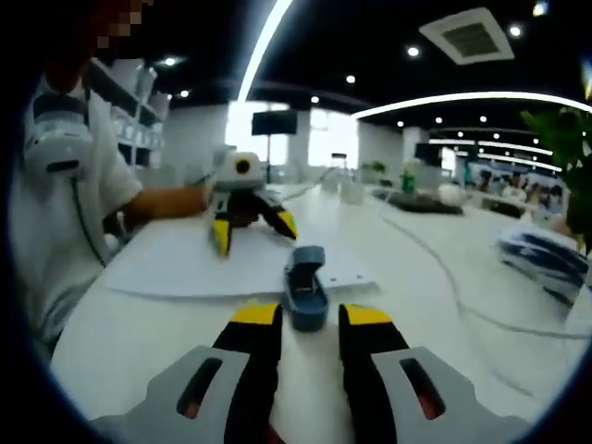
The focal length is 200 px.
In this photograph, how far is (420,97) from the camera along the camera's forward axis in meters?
3.164

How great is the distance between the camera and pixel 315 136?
15.766ft

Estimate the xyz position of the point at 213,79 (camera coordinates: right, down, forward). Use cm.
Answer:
(-192.4, -281.7, 299.3)

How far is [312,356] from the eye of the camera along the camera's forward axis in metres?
0.098

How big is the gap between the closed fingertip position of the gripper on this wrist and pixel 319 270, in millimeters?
79

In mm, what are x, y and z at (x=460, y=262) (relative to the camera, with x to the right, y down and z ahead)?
(214, 65, 206)

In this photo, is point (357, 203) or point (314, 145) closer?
point (357, 203)

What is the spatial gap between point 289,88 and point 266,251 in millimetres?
4344

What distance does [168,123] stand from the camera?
11.466 feet

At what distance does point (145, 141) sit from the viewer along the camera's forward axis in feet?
6.917

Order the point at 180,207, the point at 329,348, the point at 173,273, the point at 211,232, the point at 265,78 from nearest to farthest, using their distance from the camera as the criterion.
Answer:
1. the point at 329,348
2. the point at 173,273
3. the point at 211,232
4. the point at 180,207
5. the point at 265,78

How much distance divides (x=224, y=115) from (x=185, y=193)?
15.138 feet

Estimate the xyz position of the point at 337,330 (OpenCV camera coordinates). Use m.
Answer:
(0.022, 0.081, 0.120)

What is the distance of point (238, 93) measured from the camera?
390.8cm

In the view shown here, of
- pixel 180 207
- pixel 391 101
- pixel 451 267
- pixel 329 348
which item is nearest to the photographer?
pixel 329 348

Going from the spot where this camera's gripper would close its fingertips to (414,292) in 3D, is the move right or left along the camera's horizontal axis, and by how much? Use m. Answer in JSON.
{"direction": "right", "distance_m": 0.093}

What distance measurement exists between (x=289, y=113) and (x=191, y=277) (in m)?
2.447

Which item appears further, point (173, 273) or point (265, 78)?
point (265, 78)

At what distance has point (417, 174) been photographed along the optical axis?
92.5 cm

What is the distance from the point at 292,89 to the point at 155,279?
4446 millimetres

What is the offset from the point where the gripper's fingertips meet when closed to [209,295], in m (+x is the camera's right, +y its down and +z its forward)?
(-0.097, 0.016, 0.021)

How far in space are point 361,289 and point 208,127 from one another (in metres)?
4.919

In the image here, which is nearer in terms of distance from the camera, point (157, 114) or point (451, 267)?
point (451, 267)

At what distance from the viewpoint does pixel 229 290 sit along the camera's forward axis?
161 mm

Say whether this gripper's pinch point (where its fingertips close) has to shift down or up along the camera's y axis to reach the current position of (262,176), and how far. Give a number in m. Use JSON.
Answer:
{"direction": "up", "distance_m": 0.120}

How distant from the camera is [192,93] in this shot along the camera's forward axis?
351.2 cm

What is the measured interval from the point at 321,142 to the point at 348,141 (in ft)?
2.719
